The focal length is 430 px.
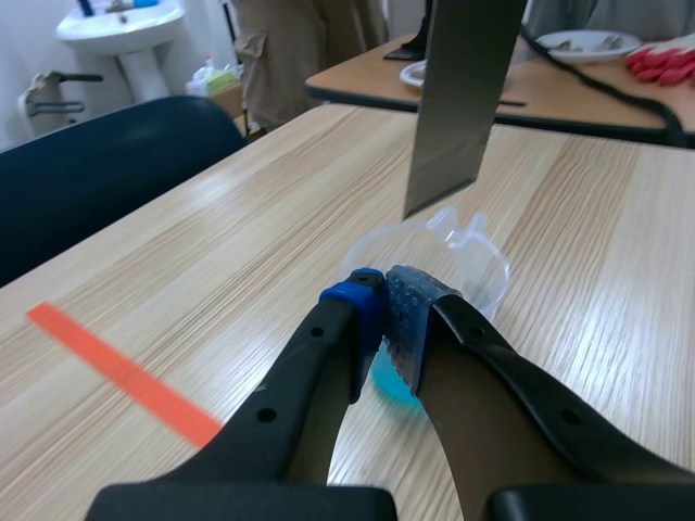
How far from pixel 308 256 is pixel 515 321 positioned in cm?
19.3

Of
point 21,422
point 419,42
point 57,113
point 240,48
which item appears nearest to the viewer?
point 21,422

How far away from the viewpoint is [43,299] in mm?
403

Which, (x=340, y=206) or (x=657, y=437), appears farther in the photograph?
(x=340, y=206)

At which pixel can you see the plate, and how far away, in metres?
(411, 78), 0.726 metres

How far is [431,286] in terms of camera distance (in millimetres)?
94

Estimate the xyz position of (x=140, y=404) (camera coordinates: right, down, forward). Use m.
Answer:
(-0.147, 0.095, 0.297)

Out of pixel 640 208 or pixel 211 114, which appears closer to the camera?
pixel 640 208

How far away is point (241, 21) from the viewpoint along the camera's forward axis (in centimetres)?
102.2

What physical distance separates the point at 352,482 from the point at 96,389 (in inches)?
8.06

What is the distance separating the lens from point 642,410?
254 millimetres

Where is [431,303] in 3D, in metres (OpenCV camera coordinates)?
(0.016, 0.007, 0.086)

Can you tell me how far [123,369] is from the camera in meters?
0.323

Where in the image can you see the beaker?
(467, 250)

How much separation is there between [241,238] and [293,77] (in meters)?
0.762

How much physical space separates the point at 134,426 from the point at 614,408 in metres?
0.308

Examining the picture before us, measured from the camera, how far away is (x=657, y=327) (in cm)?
30.0

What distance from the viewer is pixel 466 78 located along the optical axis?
0.136m

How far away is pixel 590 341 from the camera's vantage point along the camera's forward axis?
0.297m
